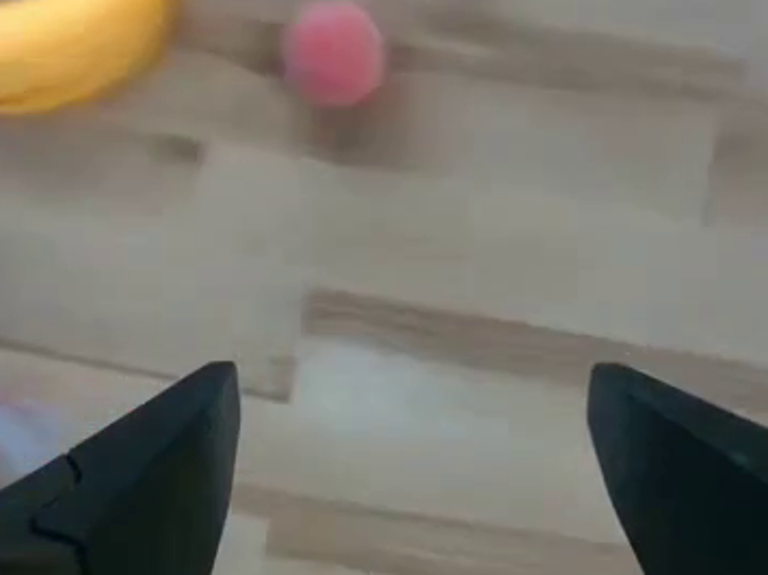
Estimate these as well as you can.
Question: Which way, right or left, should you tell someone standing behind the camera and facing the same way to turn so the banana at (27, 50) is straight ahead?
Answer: Left.

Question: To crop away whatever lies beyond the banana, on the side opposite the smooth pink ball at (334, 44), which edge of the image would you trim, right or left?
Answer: Left.

